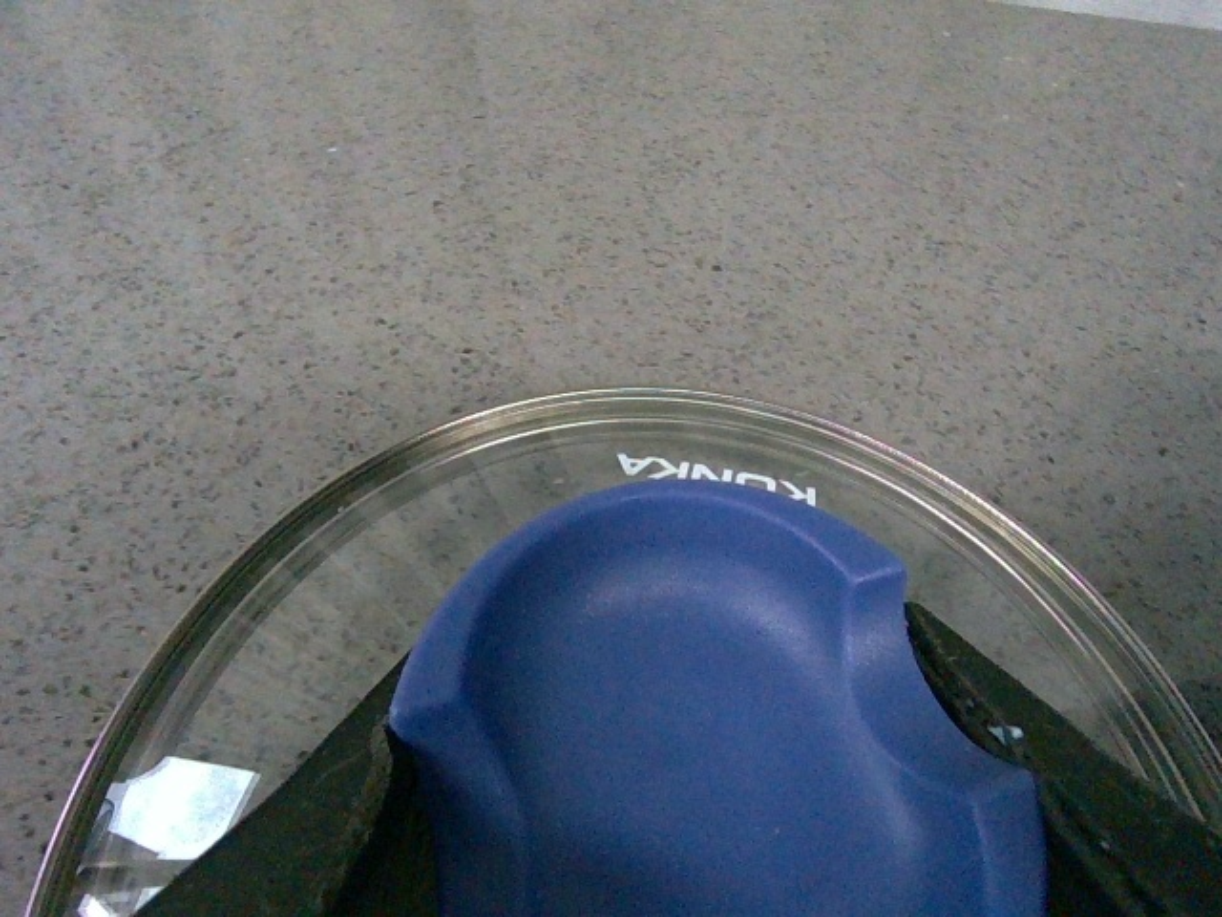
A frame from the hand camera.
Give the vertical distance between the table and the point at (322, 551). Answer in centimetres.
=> 2.2 centimeters.
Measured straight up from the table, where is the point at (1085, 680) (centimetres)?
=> 2.8 centimeters.
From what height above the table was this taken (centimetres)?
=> 14.4 centimeters.
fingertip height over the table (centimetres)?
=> 5.1 centimeters.
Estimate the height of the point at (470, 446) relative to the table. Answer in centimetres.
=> 2.9 centimeters.
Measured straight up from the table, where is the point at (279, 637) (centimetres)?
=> 1.6 centimeters.
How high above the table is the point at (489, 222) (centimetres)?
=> 0.0 centimeters.
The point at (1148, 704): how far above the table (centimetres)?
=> 2.9 centimeters.
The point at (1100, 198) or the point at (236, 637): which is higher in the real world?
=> The point at (236, 637).
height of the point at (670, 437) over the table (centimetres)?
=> 2.6 centimeters.
